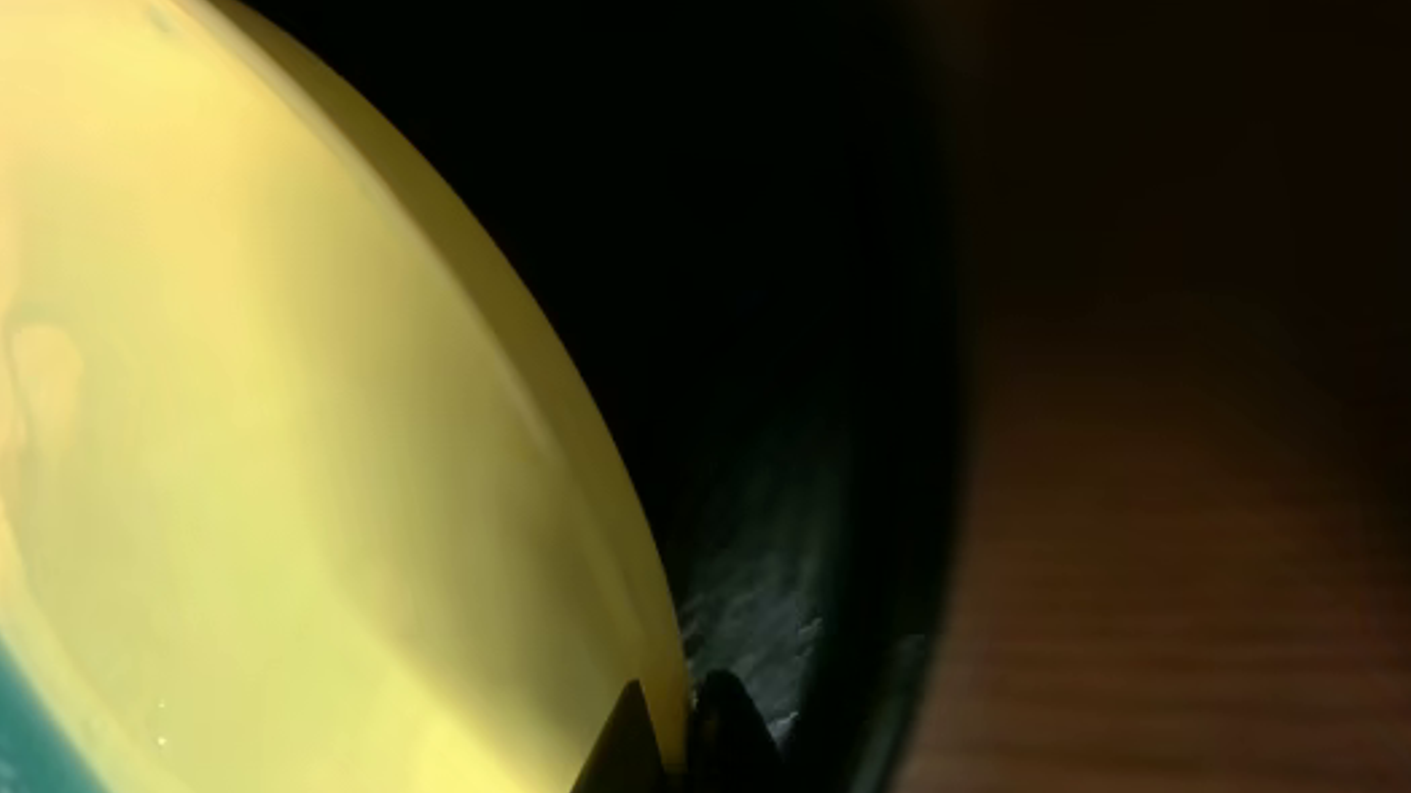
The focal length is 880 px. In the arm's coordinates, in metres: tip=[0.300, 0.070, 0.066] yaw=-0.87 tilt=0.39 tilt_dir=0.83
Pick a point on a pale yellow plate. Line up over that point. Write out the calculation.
Pale yellow plate: at (240, 608)
Going straight down, the gripper lands at: (681, 591)
Error right in the image ≈ -0.053 m
Error up in the image ≈ 0.011 m
Image right, in the arm's axes = (cos(yaw), sin(yaw)) = (cos(-0.87), sin(-0.87)) = (0.645, -0.764)
Image up, in the arm's axes = (-sin(yaw), cos(yaw)) = (0.764, 0.645)
Move = error right × image right + error up × image up = -0.053 × (0.645, -0.764) + 0.011 × (0.764, 0.645) = (-0.026, 0.048) m
Goal = tip + move = (0.300, 0.070) + (-0.026, 0.048) = (0.274, 0.118) m
Length of the move = √((-0.026)² + 0.048²) = 0.055 m
Already lined up (within 0.02 m)? 0.055 ≥ 0.02, so no
